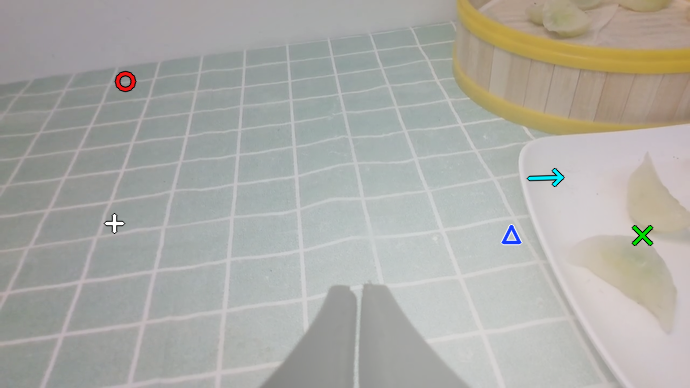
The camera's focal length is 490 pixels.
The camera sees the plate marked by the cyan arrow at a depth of 13.1 inches.
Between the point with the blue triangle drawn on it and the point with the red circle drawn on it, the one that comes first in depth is the point with the blue triangle drawn on it.
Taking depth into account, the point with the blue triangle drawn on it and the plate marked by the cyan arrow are 2.3 inches apart.
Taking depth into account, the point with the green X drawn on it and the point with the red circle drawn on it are 19.5 inches apart.
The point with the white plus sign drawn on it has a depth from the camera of 13.8 inches.
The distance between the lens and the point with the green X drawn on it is 11.5 inches.
